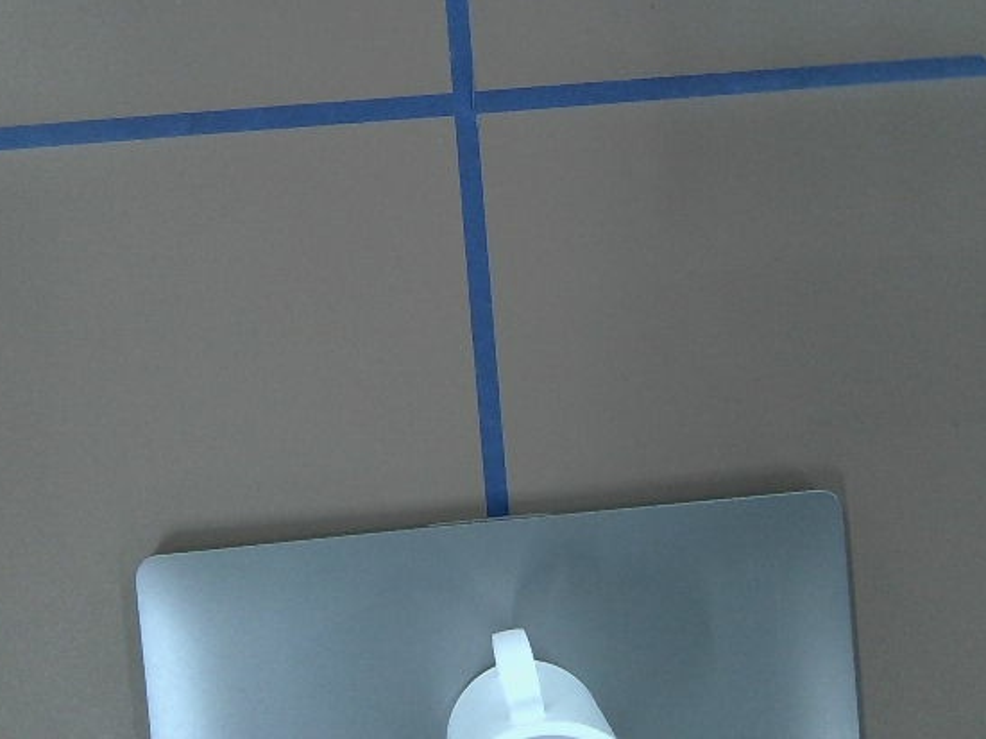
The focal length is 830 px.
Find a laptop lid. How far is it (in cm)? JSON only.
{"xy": [306, 634], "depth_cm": 35.6}
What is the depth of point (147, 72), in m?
0.360
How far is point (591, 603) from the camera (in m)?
0.358
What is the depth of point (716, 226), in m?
0.368
